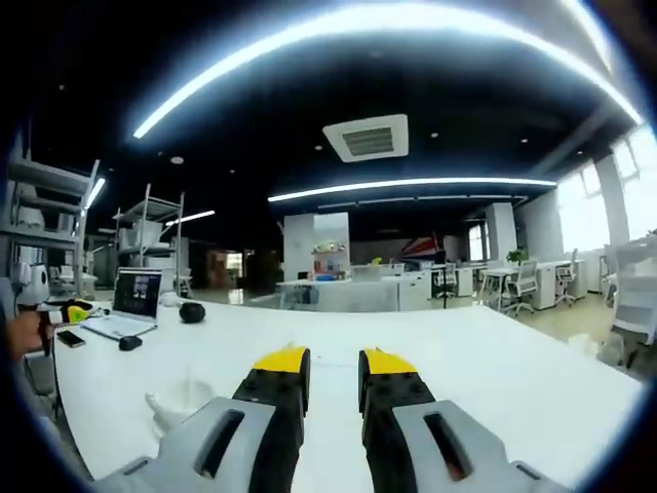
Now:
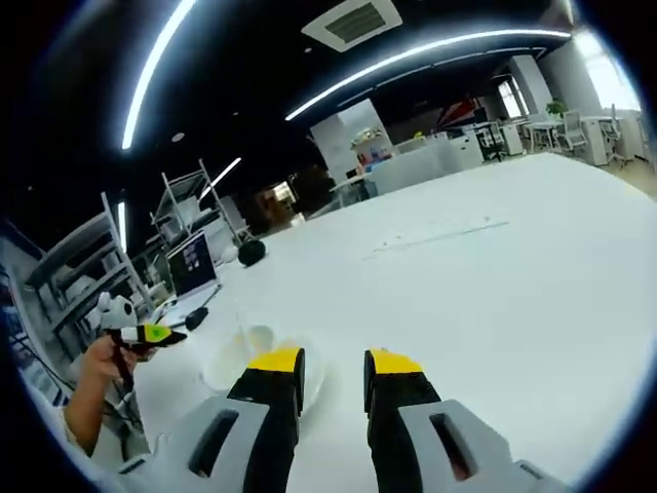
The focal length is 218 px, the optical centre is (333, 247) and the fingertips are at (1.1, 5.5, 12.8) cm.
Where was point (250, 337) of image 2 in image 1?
[194, 390]
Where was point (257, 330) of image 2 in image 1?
[200, 386]
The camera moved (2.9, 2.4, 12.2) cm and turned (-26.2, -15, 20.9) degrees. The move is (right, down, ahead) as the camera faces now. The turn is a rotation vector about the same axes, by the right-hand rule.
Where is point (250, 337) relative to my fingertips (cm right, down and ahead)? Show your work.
In image 1: (194, 390)
Lens distortion: too large to triangulate
Depth by eye: about 22.7 cm
Right of the camera: about -9.7 cm
Down from the camera: about 10.6 cm
Offset = (right, down, depth) - fingertips = (-9.7, 10.6, 22.7) - (1.1, 5.5, 12.8) = (-10.8, 5.1, 9.9) cm
Is that point where the fingertips would close? no
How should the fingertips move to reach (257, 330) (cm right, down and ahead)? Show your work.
In image 1: (200, 386)
Lens distortion: too large to triangulate
Depth by eye: about 22.9 cm
Right of the camera: about -8.9 cm
Down from the camera: about 9.6 cm
Offset = (right, down, depth) - fingertips = (-8.9, 9.6, 22.9) - (1.1, 5.5, 12.8) = (-10.0, 4.1, 10.1) cm
Is that point where the fingertips would close? no
